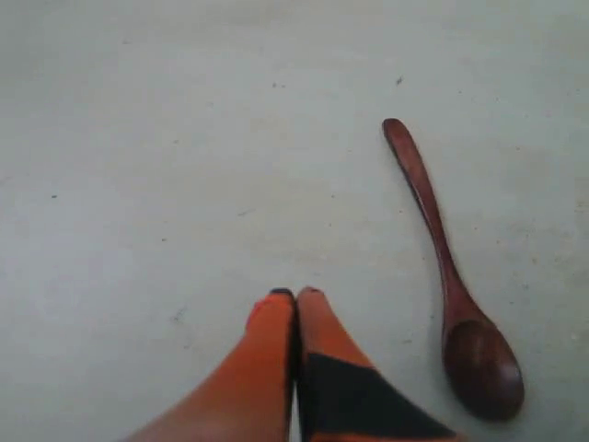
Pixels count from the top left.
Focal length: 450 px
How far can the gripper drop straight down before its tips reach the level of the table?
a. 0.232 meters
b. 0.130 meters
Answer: b
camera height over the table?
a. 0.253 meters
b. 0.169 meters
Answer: a
